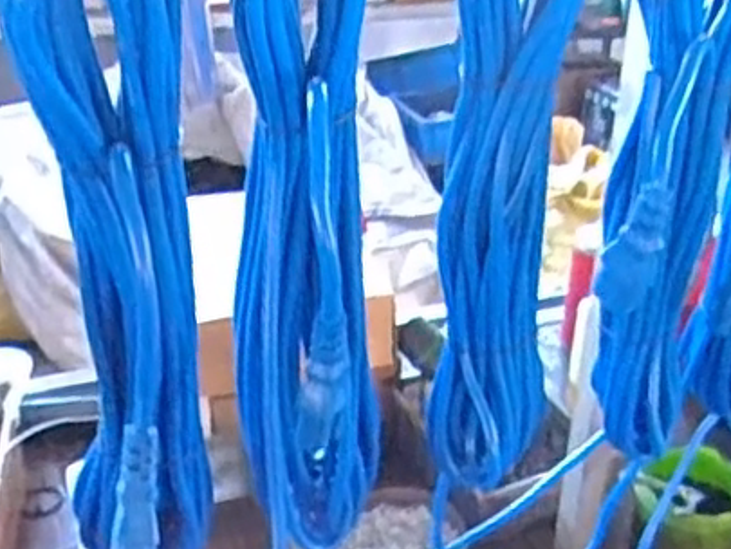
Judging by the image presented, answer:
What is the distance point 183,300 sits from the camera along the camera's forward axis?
487mm

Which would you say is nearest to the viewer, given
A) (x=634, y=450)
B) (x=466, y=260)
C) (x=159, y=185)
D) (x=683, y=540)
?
(x=159, y=185)

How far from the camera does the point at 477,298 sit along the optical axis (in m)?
0.574

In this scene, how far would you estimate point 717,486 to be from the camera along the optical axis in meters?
1.049

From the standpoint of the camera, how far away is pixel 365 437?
0.582 meters

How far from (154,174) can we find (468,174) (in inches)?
6.76

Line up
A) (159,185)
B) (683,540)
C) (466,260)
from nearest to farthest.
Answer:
1. (159,185)
2. (466,260)
3. (683,540)

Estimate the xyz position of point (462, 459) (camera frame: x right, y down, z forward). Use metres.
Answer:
(0.059, 0.112, 0.615)

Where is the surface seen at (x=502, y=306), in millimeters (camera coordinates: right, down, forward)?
(78, 18, 575)

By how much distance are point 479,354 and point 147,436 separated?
229 millimetres

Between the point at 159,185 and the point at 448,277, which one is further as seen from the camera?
the point at 448,277

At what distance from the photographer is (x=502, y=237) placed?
0.550 meters

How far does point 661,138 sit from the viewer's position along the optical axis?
556mm

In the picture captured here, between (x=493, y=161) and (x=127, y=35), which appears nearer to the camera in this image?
(x=127, y=35)

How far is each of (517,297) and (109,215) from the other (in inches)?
9.33

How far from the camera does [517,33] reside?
0.490 m

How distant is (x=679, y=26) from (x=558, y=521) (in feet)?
1.980

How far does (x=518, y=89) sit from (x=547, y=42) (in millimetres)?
28

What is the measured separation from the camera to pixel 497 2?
1.588ft

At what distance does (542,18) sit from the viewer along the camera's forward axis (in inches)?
18.94

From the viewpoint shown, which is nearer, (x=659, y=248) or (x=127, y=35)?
(x=127, y=35)

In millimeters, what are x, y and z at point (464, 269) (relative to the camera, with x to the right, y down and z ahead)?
(55, -2, 567)

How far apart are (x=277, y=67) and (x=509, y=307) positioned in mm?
210
